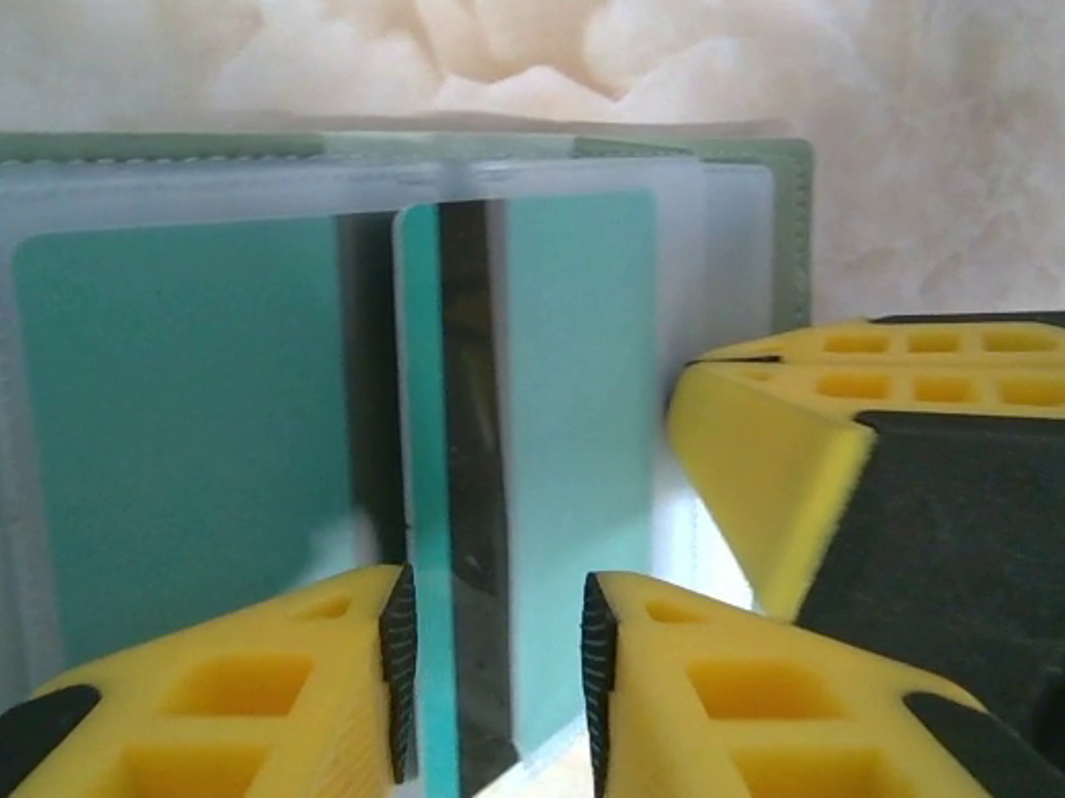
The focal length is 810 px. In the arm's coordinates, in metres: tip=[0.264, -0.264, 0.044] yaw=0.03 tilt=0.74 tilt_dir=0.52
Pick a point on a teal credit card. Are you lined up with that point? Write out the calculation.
Teal credit card: at (218, 418)
Where the gripper would land, going straight down: (410, 552)
Gap right in the image ≈ -0.024 m
Gap up in the image ≈ 0.023 m
Image right, in the arm's axes = (cos(yaw), sin(yaw)) = (cos(0.03), sin(0.03)) = (1.000, 0.030)
Image up, in the arm's axes = (-sin(yaw), cos(yaw)) = (-0.030, 1.000)
Move = gap right * image right + gap up * image up = -0.024 * (1.000, 0.030) + 0.023 * (-0.030, 1.000) = (-0.025, 0.022) m
Goal = tip + move = (0.264, -0.264) + (-0.025, 0.022) = (0.239, -0.242) m
Length of the move = sqrt((-0.025)^2 + 0.022^2) = 0.033 m
Lined up (within 0.02 m)? 0.033 >= 0.02, so no
